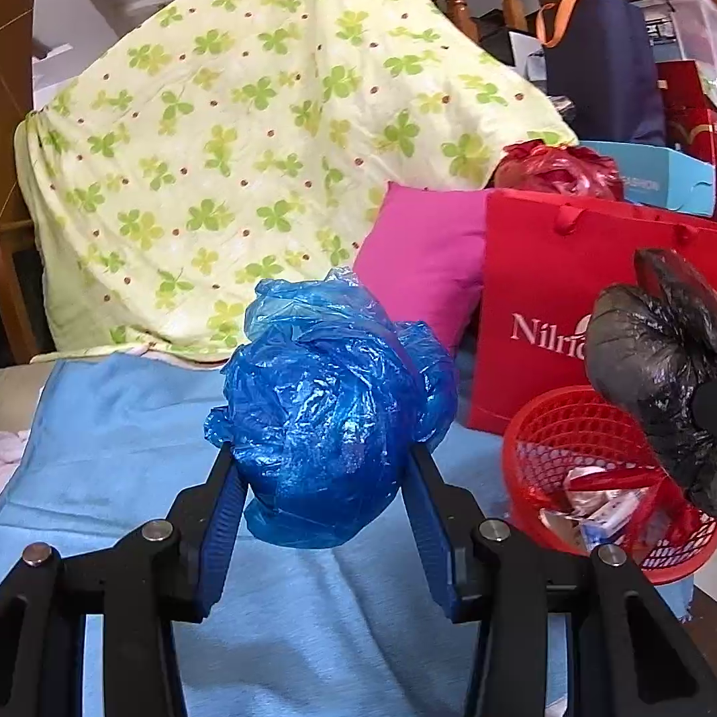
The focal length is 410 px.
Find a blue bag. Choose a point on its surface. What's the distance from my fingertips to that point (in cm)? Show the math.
Where the fingertips would meet: at (319, 454), depth ~ 13.1 cm
Blue bag: at (329, 390), depth ~ 10.5 cm
Forward = object depth - fingertip depth = 10.5 - 13.1 = -2.6 cm
Right of the fingertips ~ 0.3 cm
Down from the fingertips ~ -2.4 cm
Distance = sqrt(forward**2 + right**2 + down**2) = sqrt((-2.6)**2 + 0.3**2 + (-2.4)**2) = 3.6 cm
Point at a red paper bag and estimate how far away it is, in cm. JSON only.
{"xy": [554, 250], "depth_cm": 37.0}
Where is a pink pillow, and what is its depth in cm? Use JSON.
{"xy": [419, 260], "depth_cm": 63.3}
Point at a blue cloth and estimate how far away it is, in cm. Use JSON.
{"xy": [322, 654], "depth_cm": 27.8}
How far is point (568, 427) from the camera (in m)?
0.375
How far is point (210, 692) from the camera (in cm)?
24.0
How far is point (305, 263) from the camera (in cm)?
109.0
